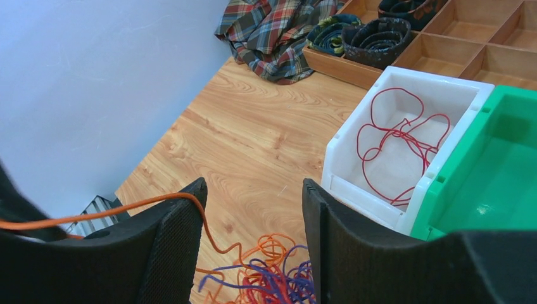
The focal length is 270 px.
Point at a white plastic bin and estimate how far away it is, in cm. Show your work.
Position in the image: (453, 97)
Edges: (356, 108), (445, 160)
Apparent span = sqrt((445 - 356)**2 + (160 - 108)**2) = 103 px
Physical span ~ 11.9 cm
Distance = focal length * physical span / apparent span = 270 * 11.9 / 103 = 31.2 cm
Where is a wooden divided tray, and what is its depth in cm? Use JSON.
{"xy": [474, 44], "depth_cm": 35.2}
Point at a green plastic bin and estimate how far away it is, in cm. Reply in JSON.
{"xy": [482, 193], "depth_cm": 30.0}
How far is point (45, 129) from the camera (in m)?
0.55
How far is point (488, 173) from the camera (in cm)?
30.8
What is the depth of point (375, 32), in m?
0.44
